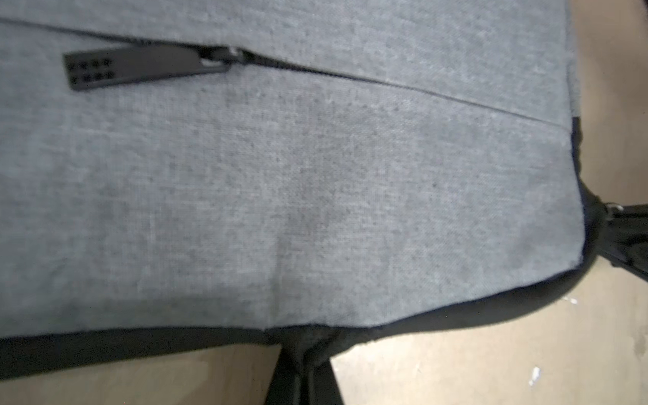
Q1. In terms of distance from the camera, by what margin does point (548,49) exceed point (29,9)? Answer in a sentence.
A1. Taking point (29,9) as the reference, point (548,49) is farther away by 6.7 centimetres.

